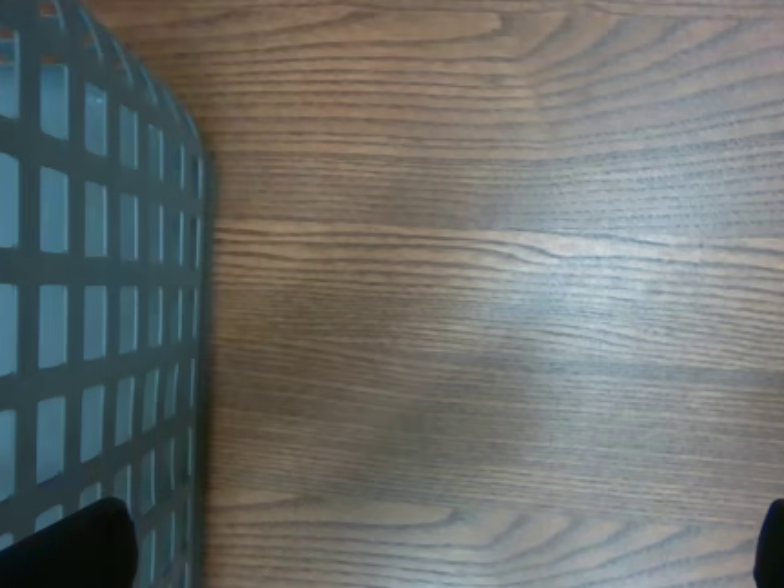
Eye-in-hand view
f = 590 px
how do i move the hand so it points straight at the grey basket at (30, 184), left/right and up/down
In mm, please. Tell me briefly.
Move 131mm left and 29mm up to align with the grey basket at (30, 184).

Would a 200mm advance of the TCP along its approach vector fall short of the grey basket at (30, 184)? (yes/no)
no

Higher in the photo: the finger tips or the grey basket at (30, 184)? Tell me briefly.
In the photo, the grey basket at (30, 184) appears higher than the finger tips.

